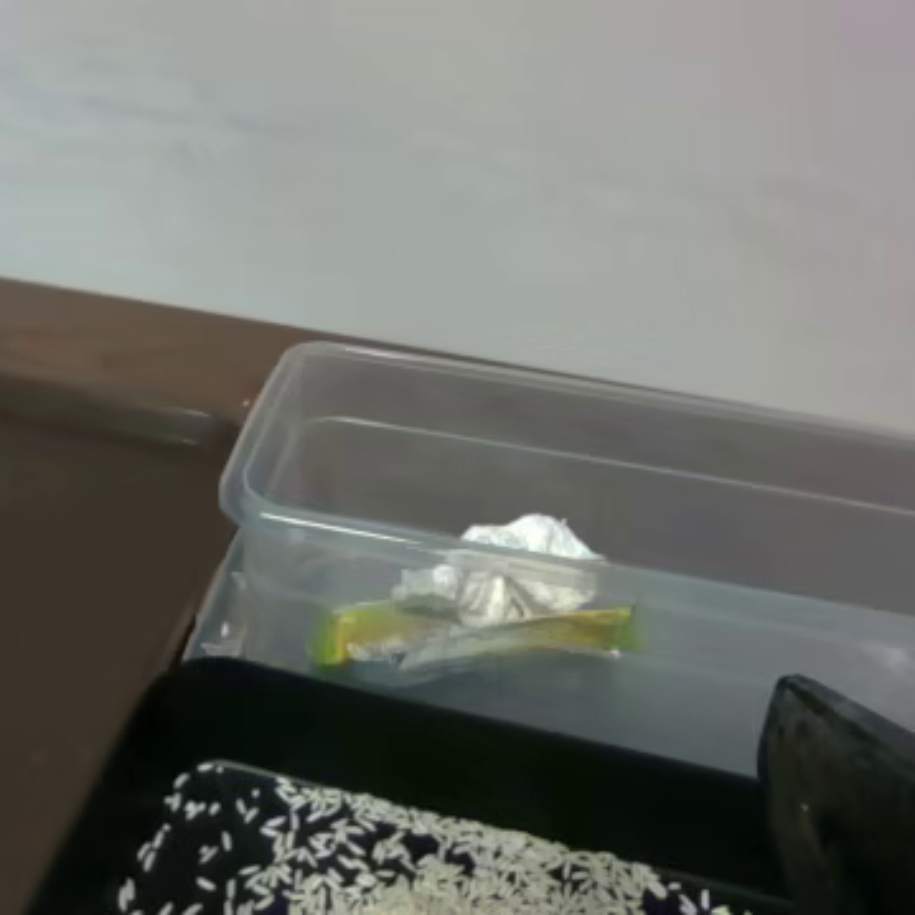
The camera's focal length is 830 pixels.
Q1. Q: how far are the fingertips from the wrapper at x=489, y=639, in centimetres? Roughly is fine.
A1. 21 cm from the fingertips.

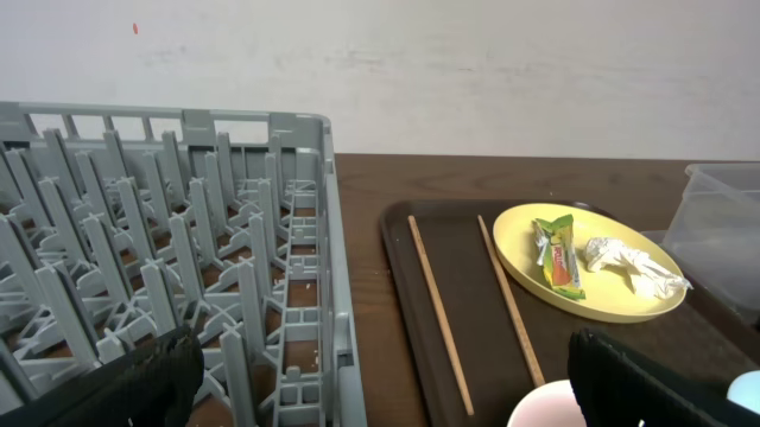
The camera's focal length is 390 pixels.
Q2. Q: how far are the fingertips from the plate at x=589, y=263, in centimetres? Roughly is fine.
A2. 37 cm from the fingertips.

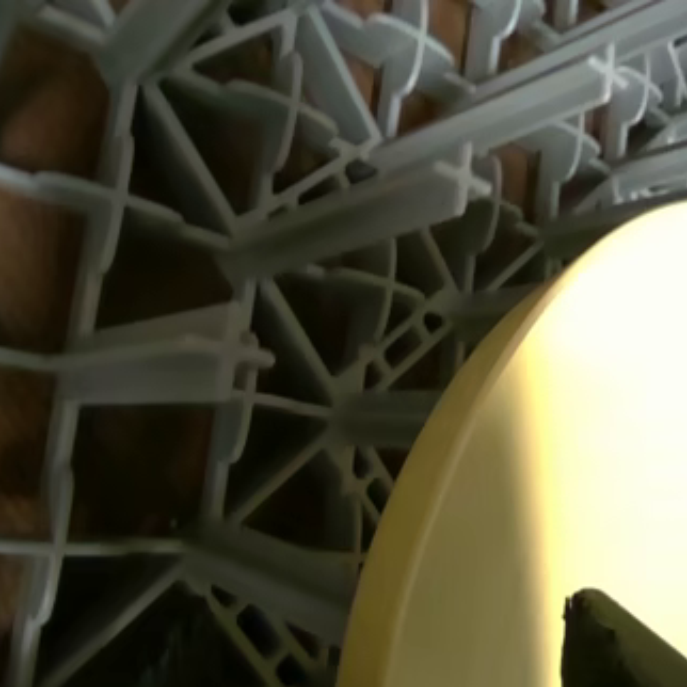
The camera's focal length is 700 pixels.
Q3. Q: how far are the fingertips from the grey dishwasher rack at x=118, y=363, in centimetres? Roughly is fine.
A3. 6 cm from the fingertips.

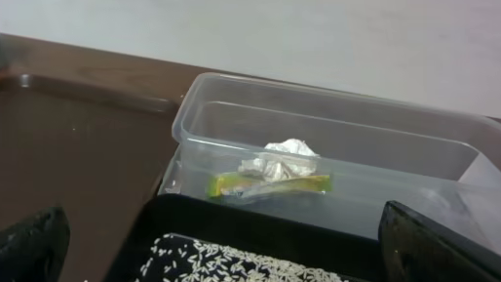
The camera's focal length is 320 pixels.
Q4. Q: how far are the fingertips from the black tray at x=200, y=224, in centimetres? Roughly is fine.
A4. 18 cm from the fingertips.

